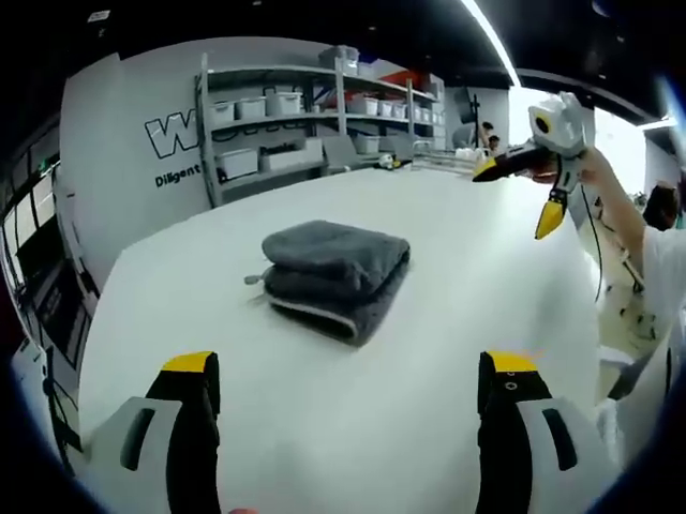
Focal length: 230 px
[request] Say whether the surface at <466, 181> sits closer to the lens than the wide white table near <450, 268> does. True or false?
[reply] false
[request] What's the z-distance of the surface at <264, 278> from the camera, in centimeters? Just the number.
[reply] 29.3
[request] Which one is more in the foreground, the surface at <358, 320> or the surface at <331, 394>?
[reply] surface at <331, 394>
